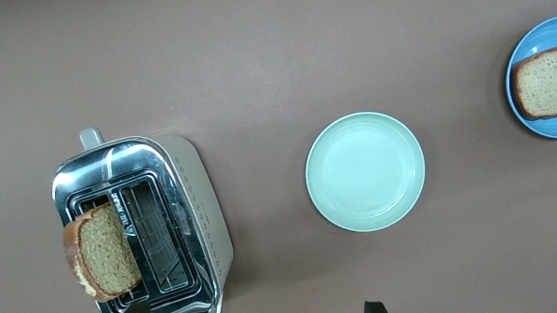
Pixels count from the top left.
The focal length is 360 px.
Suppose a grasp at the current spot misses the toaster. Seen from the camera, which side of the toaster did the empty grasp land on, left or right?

right

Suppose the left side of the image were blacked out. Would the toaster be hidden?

yes

